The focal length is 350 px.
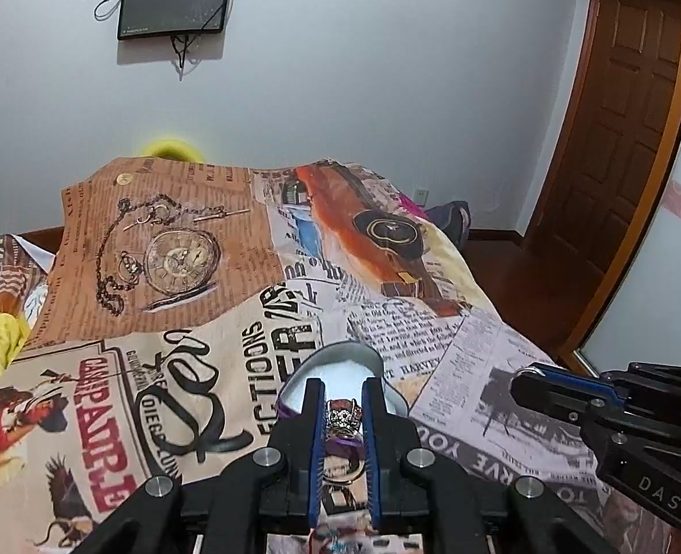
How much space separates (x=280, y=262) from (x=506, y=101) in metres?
1.726

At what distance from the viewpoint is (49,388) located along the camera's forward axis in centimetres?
25.8

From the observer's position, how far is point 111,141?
1.098 m

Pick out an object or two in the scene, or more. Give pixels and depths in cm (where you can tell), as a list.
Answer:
- chunky silver ring (343, 417)
- wooden door (626, 120)
- tin (345, 359): 30.8 cm
- bedspread (127, 390): 25.8 cm

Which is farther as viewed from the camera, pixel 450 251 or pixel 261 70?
pixel 261 70

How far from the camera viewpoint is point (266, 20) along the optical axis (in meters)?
1.059

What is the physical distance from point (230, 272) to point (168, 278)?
102mm

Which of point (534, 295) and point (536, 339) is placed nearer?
point (536, 339)

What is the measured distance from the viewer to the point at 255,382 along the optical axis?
283mm

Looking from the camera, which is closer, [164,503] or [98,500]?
[164,503]

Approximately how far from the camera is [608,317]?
1015mm

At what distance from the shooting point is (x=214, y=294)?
0.486 m

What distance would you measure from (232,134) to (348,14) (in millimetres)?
687

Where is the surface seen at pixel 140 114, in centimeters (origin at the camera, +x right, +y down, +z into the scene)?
(-76.6, -63.6, 109.5)

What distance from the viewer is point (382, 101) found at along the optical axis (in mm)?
1414

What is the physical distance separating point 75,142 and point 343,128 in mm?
1137

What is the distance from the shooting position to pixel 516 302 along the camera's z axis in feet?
5.300

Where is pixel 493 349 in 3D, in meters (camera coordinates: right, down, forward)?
(0.173, 0.080, 0.367)
